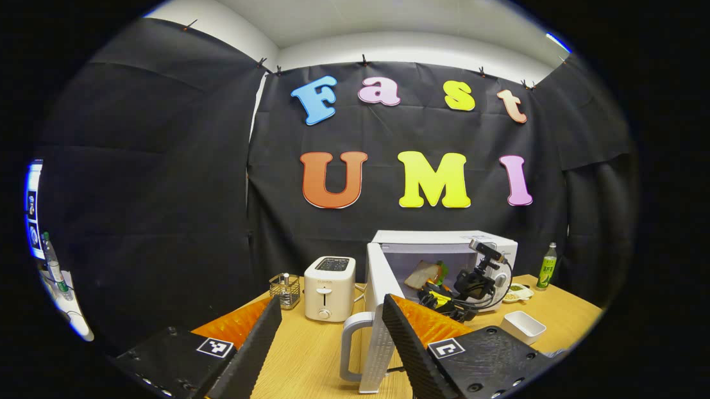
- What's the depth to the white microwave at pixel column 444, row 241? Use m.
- approx. 0.501 meters
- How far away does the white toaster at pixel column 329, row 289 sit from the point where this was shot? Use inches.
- approx. 17.3 inches
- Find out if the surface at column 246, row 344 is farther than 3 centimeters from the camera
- yes
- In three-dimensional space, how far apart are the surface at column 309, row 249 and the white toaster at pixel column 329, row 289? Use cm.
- approx. 47.9 centimeters
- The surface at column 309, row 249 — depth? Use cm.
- approx. 89.3 centimeters
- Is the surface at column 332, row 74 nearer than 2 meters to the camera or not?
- yes
